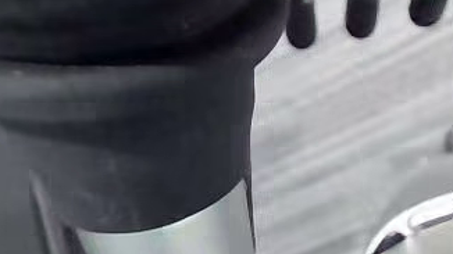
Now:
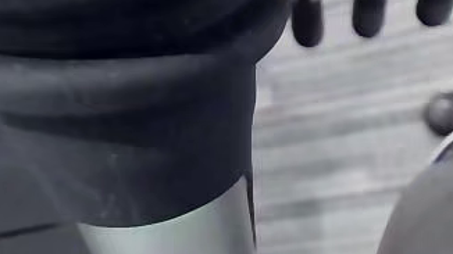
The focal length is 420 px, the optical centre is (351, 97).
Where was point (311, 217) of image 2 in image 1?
out of view
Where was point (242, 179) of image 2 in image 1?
on the gripper
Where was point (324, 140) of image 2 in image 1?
[291, 198]
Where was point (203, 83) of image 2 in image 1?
on the gripper
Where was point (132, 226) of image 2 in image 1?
on the gripper
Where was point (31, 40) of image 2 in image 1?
on the gripper
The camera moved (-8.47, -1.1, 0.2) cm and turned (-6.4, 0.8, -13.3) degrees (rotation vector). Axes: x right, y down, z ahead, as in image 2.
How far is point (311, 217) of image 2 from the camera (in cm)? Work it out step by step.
In image 1: out of view, so can't triangulate
Depth ≈ 66.0 cm
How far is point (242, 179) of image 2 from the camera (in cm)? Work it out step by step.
In image 1: it moves with the camera, so can't triangulate
Depth ≈ 6.6 cm
